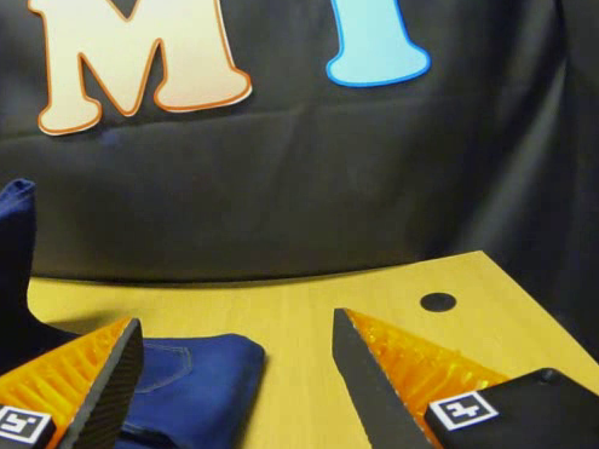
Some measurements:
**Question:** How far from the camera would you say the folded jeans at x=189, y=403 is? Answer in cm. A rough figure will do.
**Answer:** about 33 centimetres

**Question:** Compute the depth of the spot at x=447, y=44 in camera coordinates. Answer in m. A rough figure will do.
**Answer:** about 0.53 metres

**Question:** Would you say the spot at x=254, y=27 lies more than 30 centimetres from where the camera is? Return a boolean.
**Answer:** true

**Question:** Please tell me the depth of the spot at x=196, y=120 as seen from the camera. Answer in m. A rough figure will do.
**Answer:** about 0.55 metres

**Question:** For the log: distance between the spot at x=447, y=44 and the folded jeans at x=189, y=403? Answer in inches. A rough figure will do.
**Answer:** about 26 inches

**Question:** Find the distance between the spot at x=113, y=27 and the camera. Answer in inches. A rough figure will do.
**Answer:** about 19 inches

